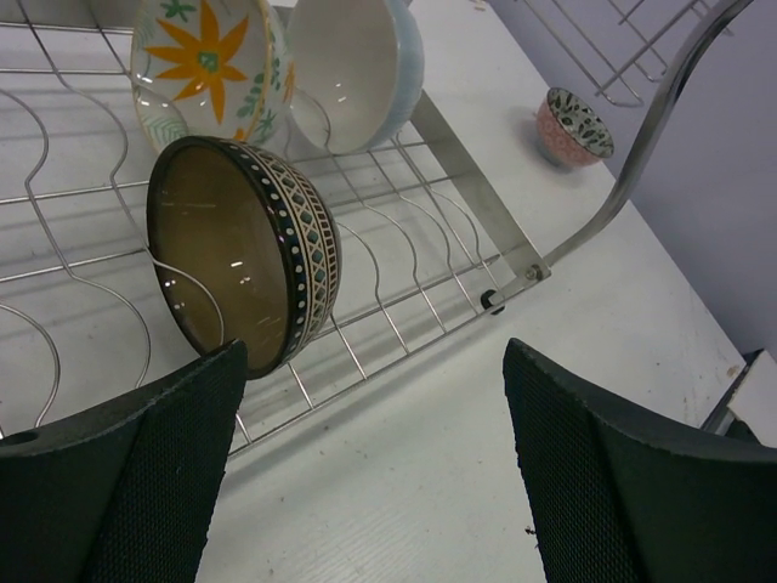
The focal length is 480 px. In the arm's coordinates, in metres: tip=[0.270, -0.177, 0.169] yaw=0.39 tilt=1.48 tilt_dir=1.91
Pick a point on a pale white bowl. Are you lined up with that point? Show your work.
Pale white bowl: pixel (357, 49)
Where the gripper would land if lowered vertically: (242, 485)
Gap right in the picture ≈ -0.001 m
Gap up in the picture ≈ 0.259 m
Picture right, in the arm's axes = (cos(yaw), sin(yaw)) = (cos(0.39), sin(0.39)) = (0.925, 0.380)
Picture up, in the arm's axes = (-sin(yaw), cos(yaw)) = (-0.380, 0.925)
Move = gap right · picture right + gap up · picture up = -0.001 · (0.925, 0.380) + 0.259 · (-0.380, 0.925) = (-0.099, 0.239) m
New position = tip + move = (0.270, -0.177) + (-0.099, 0.239) = (0.171, 0.062) m
Distance to move = √((-0.099)² + 0.239²) = 0.259 m
Lined up (within 0.02 m)? 0.259 ≥ 0.02, so no
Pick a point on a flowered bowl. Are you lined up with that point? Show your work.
Flowered bowl: pixel (211, 67)
Where the gripper would land if lowered vertically: (242, 485)
Gap right in the picture ≈ -0.083 m
Gap up in the picture ≈ 0.227 m
Picture right, in the arm's axes = (cos(yaw), sin(yaw)) = (cos(0.39), sin(0.39)) = (0.925, 0.380)
Picture up, in the arm's axes = (-sin(yaw), cos(yaw)) = (-0.380, 0.925)
Move = gap right · picture right + gap up · picture up = -0.083 · (0.925, 0.380) + 0.227 · (-0.380, 0.925) = (-0.163, 0.178) m
New position = tip + move = (0.270, -0.177) + (-0.163, 0.178) = (0.107, 0.001) m
Distance to move = √((-0.163)² + 0.178²) = 0.241 m
Lined up (within 0.02 m)? 0.241 ≥ 0.02, so no
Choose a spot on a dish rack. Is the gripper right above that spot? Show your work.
Dish rack: pixel (435, 252)
Where the gripper would land if lowered vertically: (242, 485)
Gap right in the picture ≈ 0.135 m
Gap up in the picture ≈ 0.220 m
Picture right, in the arm's axes = (cos(yaw), sin(yaw)) = (cos(0.39), sin(0.39)) = (0.925, 0.380)
Picture up, in the arm's axes = (-sin(yaw), cos(yaw)) = (-0.380, 0.925)
Move = gap right · picture right + gap up · picture up = 0.135 · (0.925, 0.380) + 0.220 · (-0.380, 0.925) = (0.041, 0.255) m
New position = tip + move = (0.270, -0.177) + (0.041, 0.255) = (0.311, 0.078) m
Distance to move = √(0.041² + 0.255²) = 0.258 m
Lined up (within 0.02 m)? 0.258 ≥ 0.02, so no
